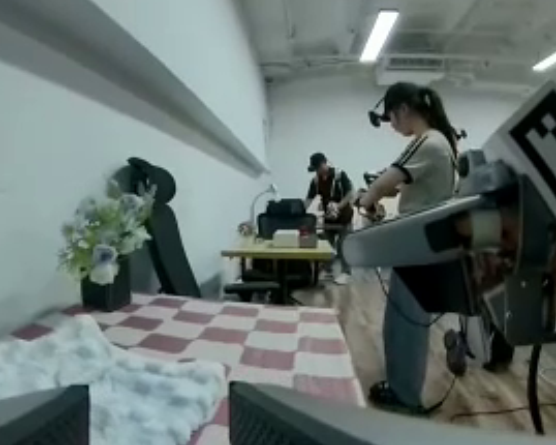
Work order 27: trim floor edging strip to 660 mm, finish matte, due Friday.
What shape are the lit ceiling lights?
The lit ceiling lights are long, narrow rectangles.
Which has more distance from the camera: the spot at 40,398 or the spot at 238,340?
spot at 238,340
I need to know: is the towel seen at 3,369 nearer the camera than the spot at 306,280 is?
Yes.
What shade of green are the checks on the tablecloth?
The checks on the tablecloth aren't green; they are dusky red and white.
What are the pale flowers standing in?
A dark vase
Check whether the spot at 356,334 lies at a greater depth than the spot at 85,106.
Yes.
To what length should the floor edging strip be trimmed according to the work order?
The floor edging strip should be trimmed to 660 mm.
